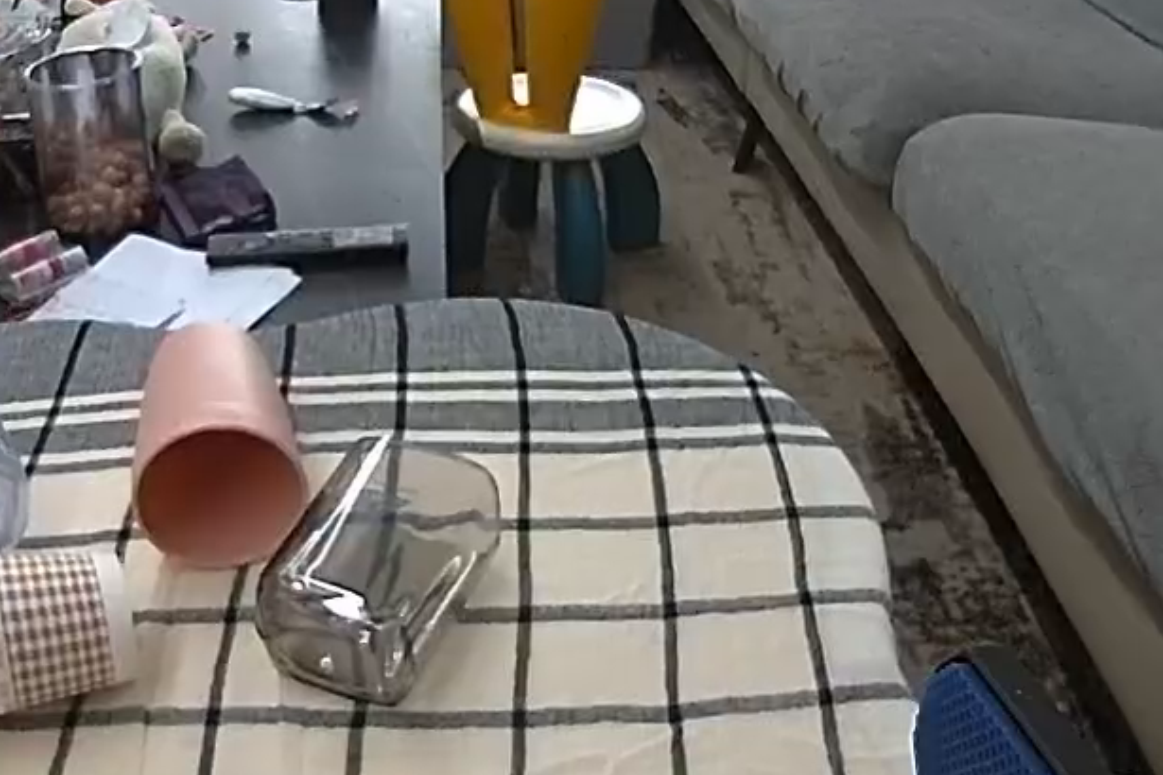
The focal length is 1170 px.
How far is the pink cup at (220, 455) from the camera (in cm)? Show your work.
Physical size ~ 10.9 cm
Edge pixels: (220, 324), (220, 566)
Size in pixels = 566 - 324 = 242 px
Depth = focal length * physical size / size in pixels = 1170 * 10.9 / 242 = 52.7 cm
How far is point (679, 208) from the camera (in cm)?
185.1
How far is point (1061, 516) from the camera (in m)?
0.86
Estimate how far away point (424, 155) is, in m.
1.06
